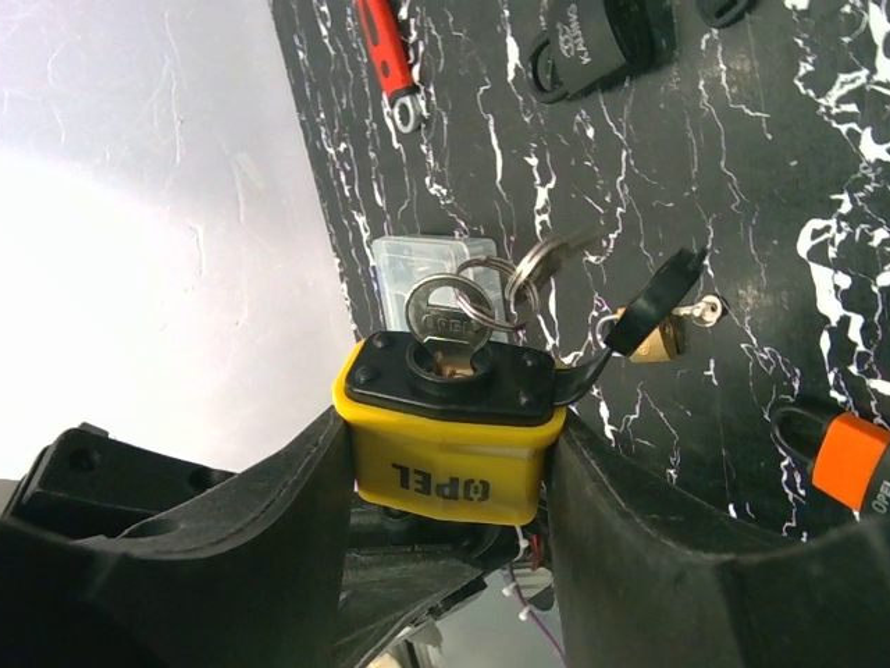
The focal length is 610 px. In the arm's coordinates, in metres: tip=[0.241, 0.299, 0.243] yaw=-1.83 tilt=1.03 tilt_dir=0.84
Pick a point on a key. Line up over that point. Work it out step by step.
Key: at (444, 327)
Where the gripper would land: (875, 248)
Offset right in the picture ~ 0.003 m
Offset up in the picture ~ 0.027 m (measured in the arm's xy plane; from this camera angle, the point appears below the landing spot)
Picture right, in the arm's axes = (cos(yaw), sin(yaw)) = (cos(-1.83), sin(-1.83)) = (-0.256, -0.967)
Picture up, in the arm's axes = (-sin(yaw), cos(yaw)) = (0.967, -0.256)
Move = offset right * picture right + offset up * picture up = 0.003 * (-0.256, -0.967) + 0.027 * (0.967, -0.256) = (0.025, -0.010) m
Target = tip + move = (0.241, 0.299) + (0.025, -0.010) = (0.266, 0.289) m
Length of the move = sqrt(0.025**2 + (-0.010)**2) = 0.027 m
Lined up before the move (within 0.02 m)? 0.027 >= 0.02, so no
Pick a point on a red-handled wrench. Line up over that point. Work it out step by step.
Red-handled wrench: at (383, 56)
Where the gripper would land: (875, 248)
Offset right in the picture ~ -0.394 m
Offset up in the picture ~ 0.067 m
Picture right, in the arm's axes = (cos(yaw), sin(yaw)) = (cos(-1.83), sin(-1.83)) = (-0.256, -0.967)
Picture up, in the arm's axes = (-sin(yaw), cos(yaw)) = (0.967, -0.256)
Move = offset right * picture right + offset up * picture up = -0.394 * (-0.256, -0.967) + 0.067 * (0.967, -0.256) = (0.166, 0.364) m
Target = tip + move = (0.241, 0.299) + (0.166, 0.364) = (0.407, 0.663) m
Length of the move = sqrt(0.166**2 + 0.364**2) = 0.400 m
Lined up before the move (within 0.02 m)? 0.400 >= 0.02, so no
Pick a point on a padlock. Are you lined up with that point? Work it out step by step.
Padlock: at (869, 465)
Where the gripper would land: (875, 248)
Offset right in the picture ~ 0.032 m
Offset up in the picture ~ -0.092 m
Picture right, in the arm's axes = (cos(yaw), sin(yaw)) = (cos(-1.83), sin(-1.83)) = (-0.256, -0.967)
Picture up, in the arm's axes = (-sin(yaw), cos(yaw)) = (0.967, -0.256)
Move = offset right * picture right + offset up * picture up = 0.032 * (-0.256, -0.967) + (-0.092) * (0.967, -0.256) = (-0.097, -0.007) m
Target = tip + move = (0.241, 0.299) + (-0.097, -0.007) = (0.144, 0.292) m
Length of the move = sqrt((-0.097)**2 + (-0.007)**2) = 0.097 m
Lined up (within 0.02 m)? 0.097 >= 0.02, so no
